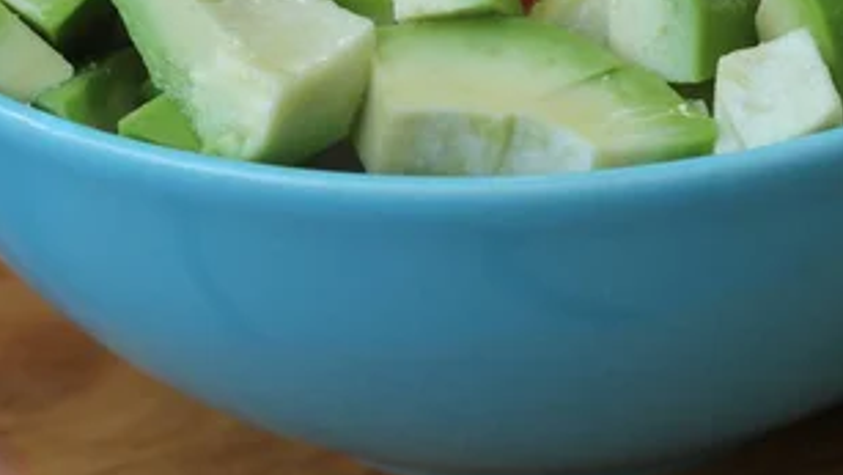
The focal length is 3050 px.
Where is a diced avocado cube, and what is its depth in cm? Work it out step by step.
Location: (514, 102)
Edges: (369, 91), (715, 124)
Apparent size = √((715 − 369)² + (124 − 91)²) = 348 px
Actual size ≈ 3.5 cm
Distance from the camera = focal length × actual size ÷ apparent size = 3050 × 3.5 ÷ 348 = 30.7 cm
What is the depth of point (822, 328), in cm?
31.3
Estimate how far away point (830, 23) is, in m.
0.30
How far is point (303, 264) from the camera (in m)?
0.30
